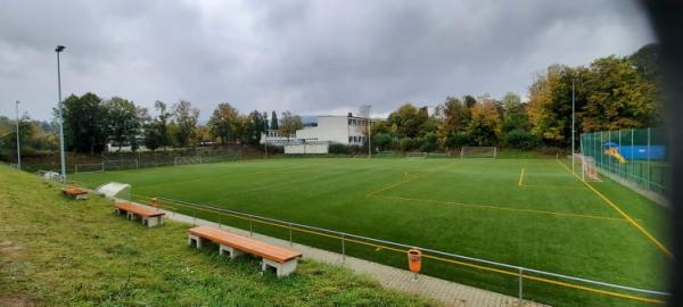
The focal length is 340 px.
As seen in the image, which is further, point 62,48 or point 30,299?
point 62,48

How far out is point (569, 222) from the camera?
1116 cm

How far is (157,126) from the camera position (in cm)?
5653

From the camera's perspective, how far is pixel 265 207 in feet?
48.9

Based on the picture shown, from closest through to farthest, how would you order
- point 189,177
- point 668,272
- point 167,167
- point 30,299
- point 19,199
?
point 668,272, point 30,299, point 19,199, point 189,177, point 167,167

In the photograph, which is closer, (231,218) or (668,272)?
(668,272)

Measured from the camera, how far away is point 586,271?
7.21 meters

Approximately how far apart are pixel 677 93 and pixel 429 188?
18.5 meters

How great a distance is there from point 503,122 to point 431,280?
5610 cm

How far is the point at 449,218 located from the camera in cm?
1199

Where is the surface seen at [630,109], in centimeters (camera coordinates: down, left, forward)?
(-463, -3048, 3562)

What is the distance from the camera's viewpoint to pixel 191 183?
2423cm

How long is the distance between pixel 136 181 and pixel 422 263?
26608 mm

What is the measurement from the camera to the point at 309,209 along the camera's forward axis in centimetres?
1413

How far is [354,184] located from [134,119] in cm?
4618

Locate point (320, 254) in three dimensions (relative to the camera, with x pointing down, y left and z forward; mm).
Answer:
(2525, 528, 8453)

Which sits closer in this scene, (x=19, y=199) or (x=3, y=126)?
(x=19, y=199)

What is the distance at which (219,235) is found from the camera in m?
7.34

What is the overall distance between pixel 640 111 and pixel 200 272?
6443 mm

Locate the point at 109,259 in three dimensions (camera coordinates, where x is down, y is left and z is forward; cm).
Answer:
(200, 436, 635)

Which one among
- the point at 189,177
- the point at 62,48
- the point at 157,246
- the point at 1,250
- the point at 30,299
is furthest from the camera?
the point at 189,177

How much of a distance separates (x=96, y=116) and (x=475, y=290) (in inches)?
2223

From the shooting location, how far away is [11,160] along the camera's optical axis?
41219 mm
